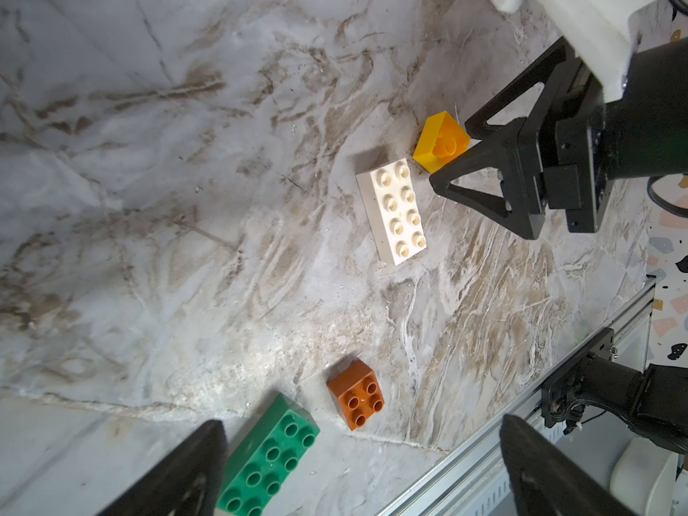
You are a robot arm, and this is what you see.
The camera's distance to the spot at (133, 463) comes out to 16.4 cm.
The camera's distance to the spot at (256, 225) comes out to 18.0 cm.
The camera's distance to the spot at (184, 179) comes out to 16.1 cm.
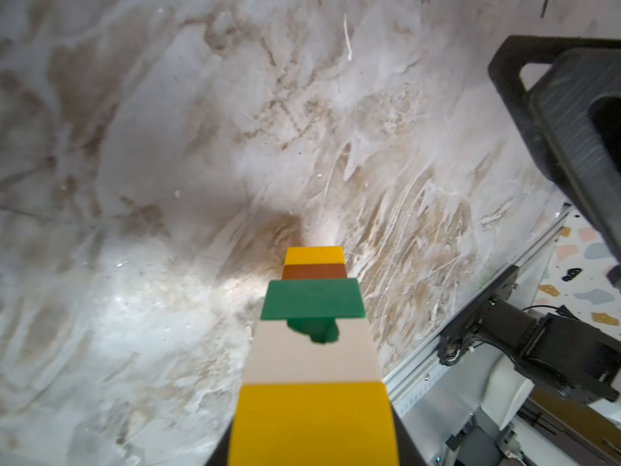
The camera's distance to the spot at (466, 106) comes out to 21.0 cm.
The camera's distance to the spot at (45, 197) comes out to 9.6 cm.
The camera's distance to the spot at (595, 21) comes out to 28.1 cm.
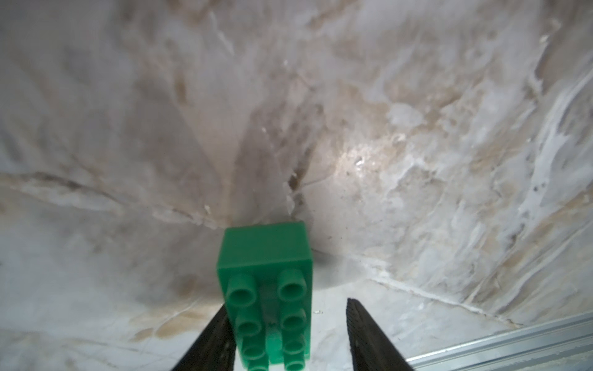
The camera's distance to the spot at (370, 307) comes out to 12.0 cm.
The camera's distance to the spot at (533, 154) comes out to 8.3 cm.
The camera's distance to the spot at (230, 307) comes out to 7.1 cm.
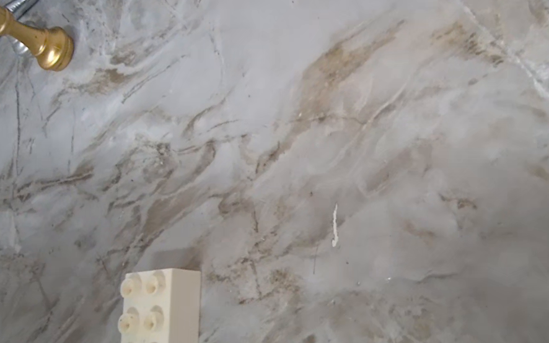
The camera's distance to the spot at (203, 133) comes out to 25.5 cm.
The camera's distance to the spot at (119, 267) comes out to 26.7 cm.
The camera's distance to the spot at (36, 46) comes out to 34.2 cm.
